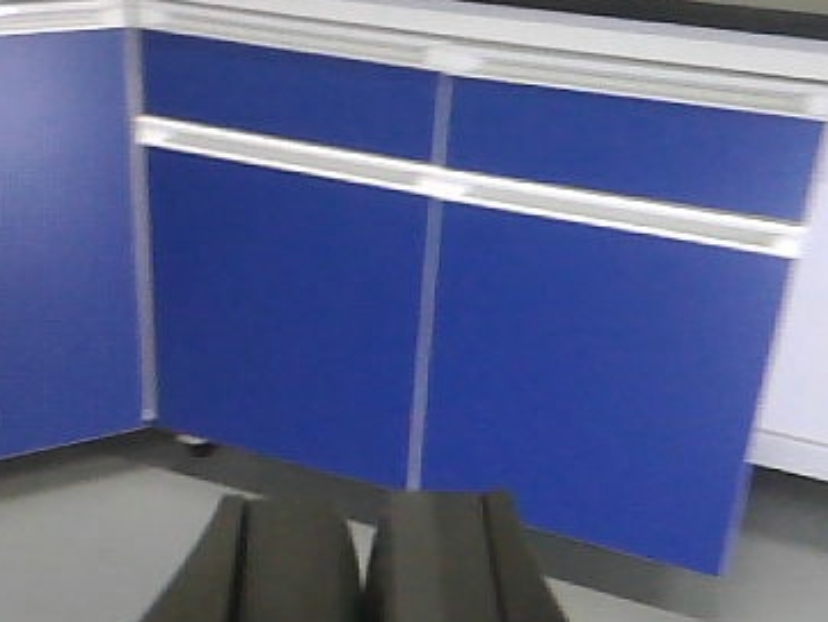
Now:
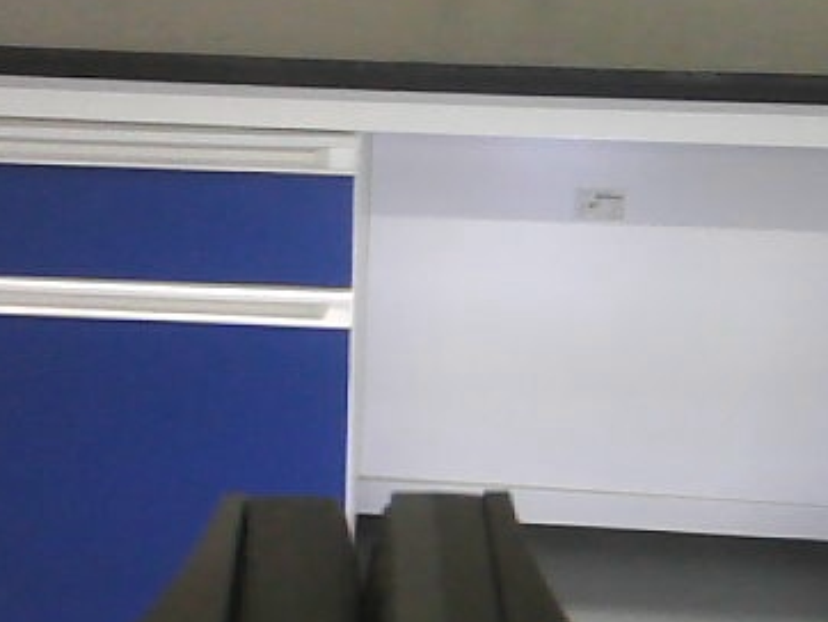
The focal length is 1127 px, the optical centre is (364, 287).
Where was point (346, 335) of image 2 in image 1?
[792, 264]
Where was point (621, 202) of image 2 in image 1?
out of view
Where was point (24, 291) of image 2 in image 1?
[520, 192]
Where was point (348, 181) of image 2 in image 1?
[821, 127]
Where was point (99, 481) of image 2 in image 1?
[547, 362]
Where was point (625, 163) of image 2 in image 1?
out of view
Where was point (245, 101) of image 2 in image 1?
[745, 47]
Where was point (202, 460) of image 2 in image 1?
[638, 359]
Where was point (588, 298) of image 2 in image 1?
out of view
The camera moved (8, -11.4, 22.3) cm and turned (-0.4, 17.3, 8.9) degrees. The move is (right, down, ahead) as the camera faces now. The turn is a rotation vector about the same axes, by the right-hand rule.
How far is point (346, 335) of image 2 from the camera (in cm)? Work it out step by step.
Same point in image 1: (792, 264)
Lens distortion: small
With the camera's turn undone = (792, 264) rotated by (0.4, -17.3, -8.9) degrees = (426, 221)
Parallax in y = 221 − 335 = -114 px
Pixels from centre = 221 − 287 = -66 px
Depth = (focal length × move down − pixels from centre × move ahead) ÷ parallax = (1127 × (-11.4) − (-66) × 22.3) ÷ (-114) = (-12847.8 − (-1471.8)) ÷ (-114) = -11376 ÷ (-114) = 99.8 cm
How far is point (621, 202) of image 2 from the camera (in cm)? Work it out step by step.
Same point in image 1: out of view, so can't triangulate
Depth by eye ≈ 130.8 cm
